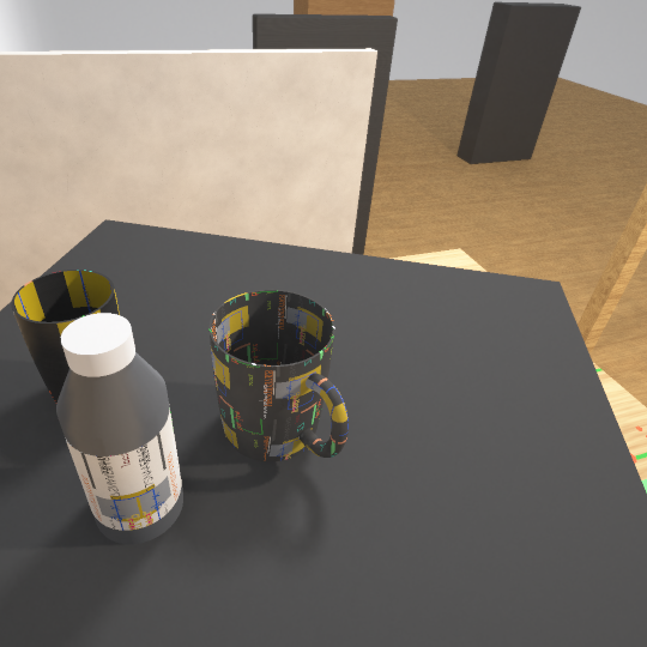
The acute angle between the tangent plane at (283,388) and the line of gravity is 1°.
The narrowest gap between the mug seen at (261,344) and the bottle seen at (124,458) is 3.8 cm.
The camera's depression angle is 37°.
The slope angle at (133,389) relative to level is 64°.
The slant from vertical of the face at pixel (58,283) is 0°.
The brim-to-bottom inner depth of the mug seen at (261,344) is 8.4 cm.
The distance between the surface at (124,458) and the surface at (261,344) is 14.3 cm.
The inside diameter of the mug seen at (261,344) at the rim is 7.4 cm.
